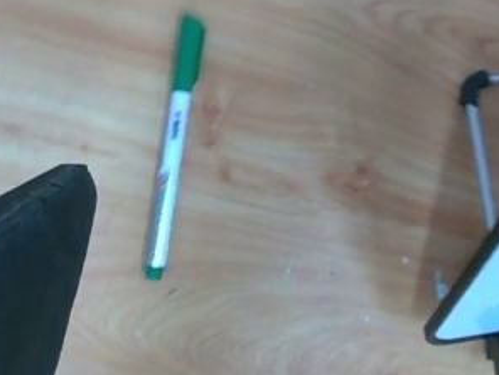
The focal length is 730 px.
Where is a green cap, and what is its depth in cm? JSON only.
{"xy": [193, 31], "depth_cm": 39.5}
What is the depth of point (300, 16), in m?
0.419
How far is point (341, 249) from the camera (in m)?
0.413
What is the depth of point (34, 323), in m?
0.119
